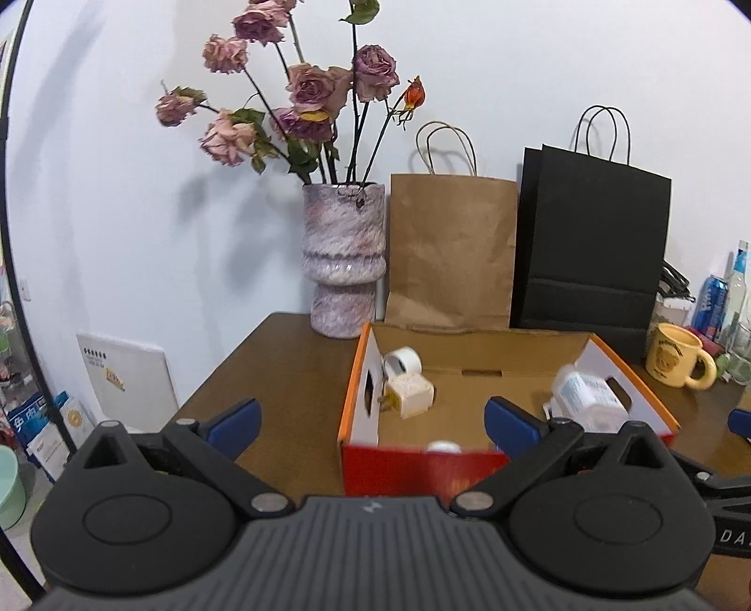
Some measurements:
Sorting the white tape roll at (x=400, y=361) and the yellow bear mug by pixel x in descending order, which comes first, the yellow bear mug or the white tape roll?
Options: the white tape roll | the yellow bear mug
the yellow bear mug
Going left to right through the image, is the yellow bear mug the first of the yellow bear mug and the mottled pink-grey vase you would count?
Options: no | yes
no
Pushing a blind up over this picture from the bottom, which disappears first: the yellow bear mug or the mottled pink-grey vase?
Options: the mottled pink-grey vase | the yellow bear mug
the yellow bear mug
